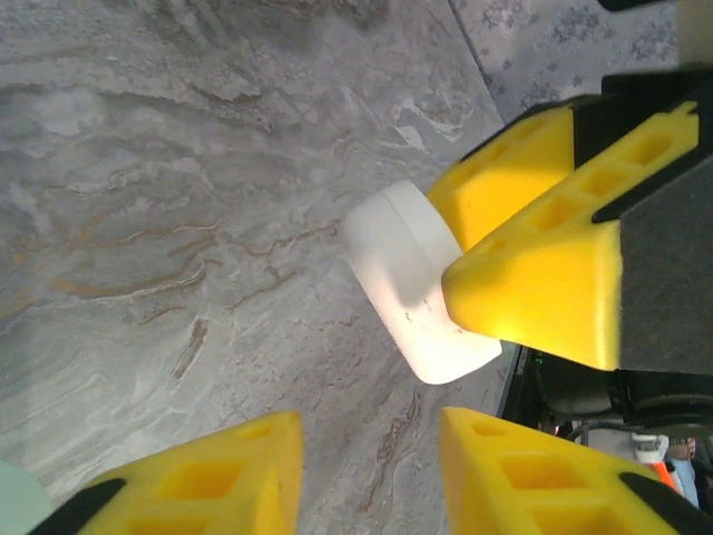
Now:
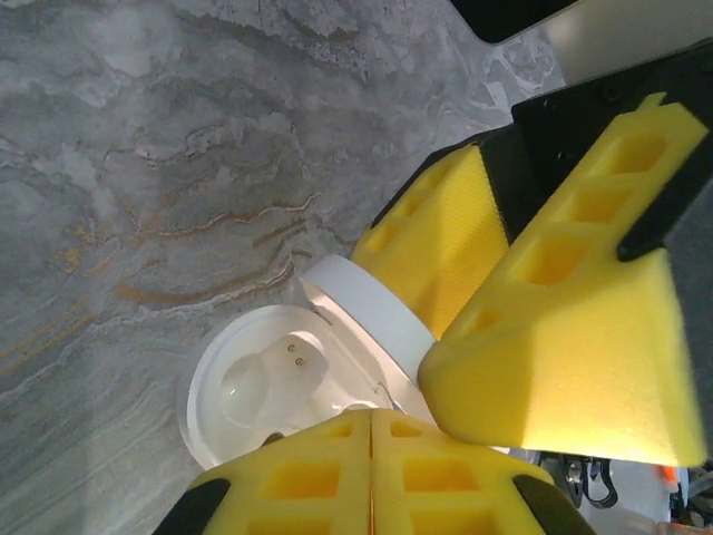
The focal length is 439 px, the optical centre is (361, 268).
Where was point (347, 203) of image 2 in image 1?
[255, 224]
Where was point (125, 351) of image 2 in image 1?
[58, 327]
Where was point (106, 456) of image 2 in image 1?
[42, 404]
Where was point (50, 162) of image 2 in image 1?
[2, 194]
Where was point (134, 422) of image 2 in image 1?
[65, 381]
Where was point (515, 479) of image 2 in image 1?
on the gripper
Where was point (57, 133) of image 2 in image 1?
[7, 175]
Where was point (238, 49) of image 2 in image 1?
[152, 114]
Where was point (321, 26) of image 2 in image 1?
[226, 93]
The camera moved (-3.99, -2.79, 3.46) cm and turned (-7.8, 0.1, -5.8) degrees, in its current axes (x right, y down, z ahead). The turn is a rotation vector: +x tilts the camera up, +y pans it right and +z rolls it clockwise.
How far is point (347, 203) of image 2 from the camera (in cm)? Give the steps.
Match in image 1: (255, 224)
Lens distortion: small
Corrected for the turn = (255, 224) rotated by (7.8, -0.1, 5.8) degrees = (260, 152)
Disparity in x = 260 - 347 = -87 px
Pixels from centre = 260 - 361 = -101 px
Depth = (focal length * move right - pixels from centre * move ahead) / disparity = (439 * (-3.99) - (-101) * 3.46) / (-87) = (-1751.61 - (-349.46)) / (-87) = -1402.15 / (-87) = 16.1 cm
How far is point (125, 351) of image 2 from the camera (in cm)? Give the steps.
Match in image 1: (58, 327)
Lens distortion: small
Corrected for the turn = (58, 327) rotated by (7.8, -0.1, 5.8) degrees = (57, 236)
Disparity in y = 236 - 351 = -115 px
Pixels from centre = 236 - 268 = -32 px
Depth = (focal length * move down - pixels from centre * move ahead) / disparity = (439 * (-2.79) - (-32) * 3.46) / (-115) = (-1224.81 - (-110.72)) / (-115) = -1114.09 / (-115) = 9.7 cm
